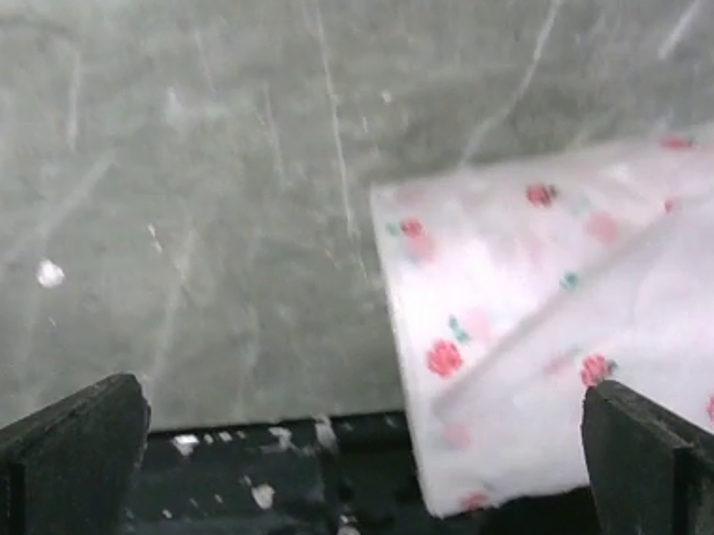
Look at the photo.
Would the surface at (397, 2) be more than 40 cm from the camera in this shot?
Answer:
No
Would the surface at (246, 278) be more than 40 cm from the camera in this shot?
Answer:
No
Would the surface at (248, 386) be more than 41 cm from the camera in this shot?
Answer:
No
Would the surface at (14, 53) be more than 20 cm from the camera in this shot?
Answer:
Yes
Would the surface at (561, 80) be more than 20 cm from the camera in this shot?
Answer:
Yes
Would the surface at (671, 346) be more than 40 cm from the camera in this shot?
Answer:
No
